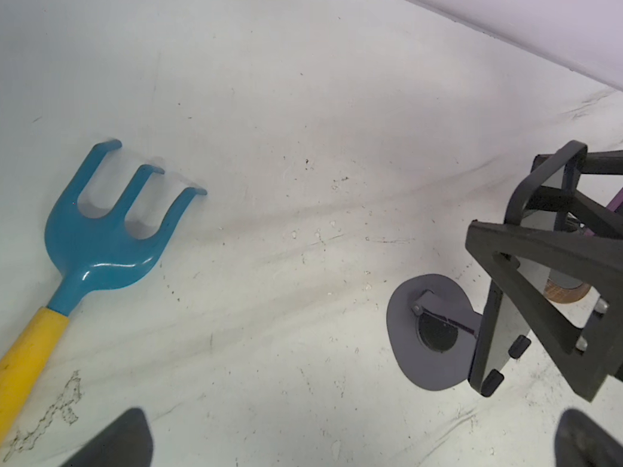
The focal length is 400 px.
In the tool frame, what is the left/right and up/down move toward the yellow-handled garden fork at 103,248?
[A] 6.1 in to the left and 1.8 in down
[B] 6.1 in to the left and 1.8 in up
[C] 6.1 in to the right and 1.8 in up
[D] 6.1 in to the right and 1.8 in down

A

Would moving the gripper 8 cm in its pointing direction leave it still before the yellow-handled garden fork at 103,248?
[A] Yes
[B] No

A

